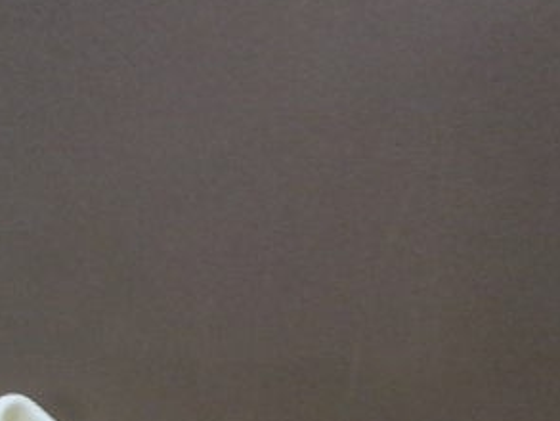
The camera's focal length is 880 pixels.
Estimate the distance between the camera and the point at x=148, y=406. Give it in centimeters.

17.8

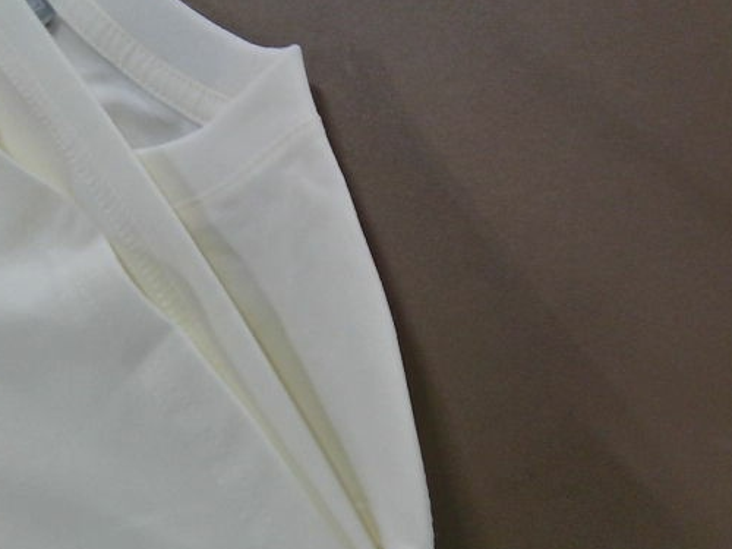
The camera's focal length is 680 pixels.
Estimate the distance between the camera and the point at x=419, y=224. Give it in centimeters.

19.3

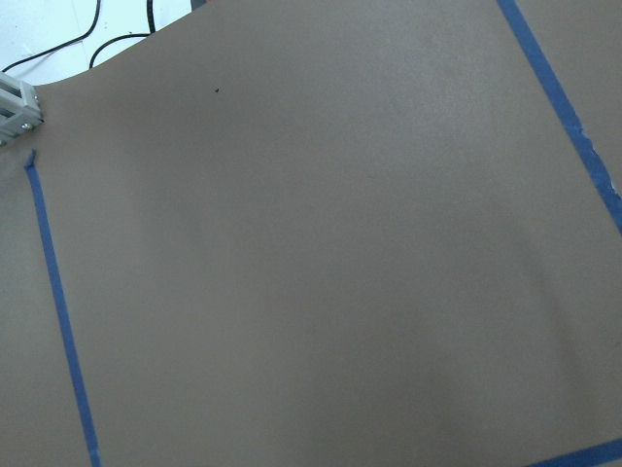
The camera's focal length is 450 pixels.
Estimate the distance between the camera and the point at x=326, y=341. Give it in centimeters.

30.5

